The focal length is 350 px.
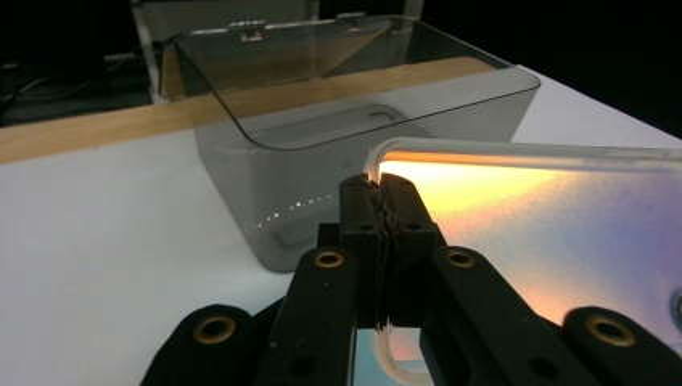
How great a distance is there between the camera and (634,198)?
0.108 meters

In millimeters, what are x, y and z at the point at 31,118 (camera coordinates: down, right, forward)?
(-308, -1263, 1413)

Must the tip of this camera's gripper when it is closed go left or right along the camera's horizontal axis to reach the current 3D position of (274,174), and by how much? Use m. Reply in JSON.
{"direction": "left", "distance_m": 0.042}

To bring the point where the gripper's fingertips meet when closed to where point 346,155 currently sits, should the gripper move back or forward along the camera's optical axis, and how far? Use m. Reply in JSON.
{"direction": "forward", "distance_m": 0.069}

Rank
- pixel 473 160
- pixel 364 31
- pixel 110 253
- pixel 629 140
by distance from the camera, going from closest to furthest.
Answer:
pixel 473 160
pixel 110 253
pixel 364 31
pixel 629 140

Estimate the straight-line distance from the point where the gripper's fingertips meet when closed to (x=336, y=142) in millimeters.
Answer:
68

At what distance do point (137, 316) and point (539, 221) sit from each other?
20.7cm

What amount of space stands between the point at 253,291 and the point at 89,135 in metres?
0.245

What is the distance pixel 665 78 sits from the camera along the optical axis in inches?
30.39

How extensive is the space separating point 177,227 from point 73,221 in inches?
2.79

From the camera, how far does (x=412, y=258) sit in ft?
0.248

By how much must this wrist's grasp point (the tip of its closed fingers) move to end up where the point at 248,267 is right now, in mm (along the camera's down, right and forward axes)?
(41, -70, 114)

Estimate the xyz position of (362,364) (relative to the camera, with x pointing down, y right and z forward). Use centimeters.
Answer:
(9.2, 1.2, 18.8)

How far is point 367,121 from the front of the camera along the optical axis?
38.4 cm

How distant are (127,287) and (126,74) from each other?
75.81 inches

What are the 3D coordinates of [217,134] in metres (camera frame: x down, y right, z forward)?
(-0.036, -0.075, 0.212)

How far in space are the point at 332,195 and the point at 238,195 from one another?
60 millimetres

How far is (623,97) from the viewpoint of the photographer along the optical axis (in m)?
0.855

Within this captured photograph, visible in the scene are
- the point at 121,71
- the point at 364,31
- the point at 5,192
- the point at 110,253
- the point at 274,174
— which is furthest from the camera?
the point at 121,71

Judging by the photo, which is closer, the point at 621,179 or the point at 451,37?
the point at 621,179

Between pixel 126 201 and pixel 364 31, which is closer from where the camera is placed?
pixel 126 201

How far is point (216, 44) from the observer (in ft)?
0.904

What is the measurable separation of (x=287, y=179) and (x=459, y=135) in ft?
0.410

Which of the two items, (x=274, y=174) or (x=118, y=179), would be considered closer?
(x=274, y=174)

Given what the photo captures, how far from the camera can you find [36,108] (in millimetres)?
1464

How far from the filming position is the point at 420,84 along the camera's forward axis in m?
0.368

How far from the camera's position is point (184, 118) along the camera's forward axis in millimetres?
352
